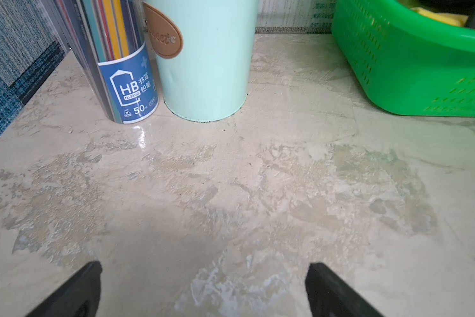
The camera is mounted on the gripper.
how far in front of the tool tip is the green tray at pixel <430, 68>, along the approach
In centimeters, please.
roughly 13.3 cm
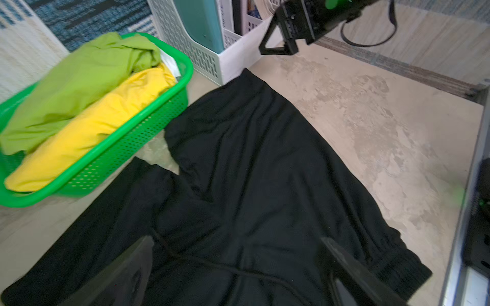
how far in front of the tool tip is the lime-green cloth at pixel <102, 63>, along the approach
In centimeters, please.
roughly 28.1 cm
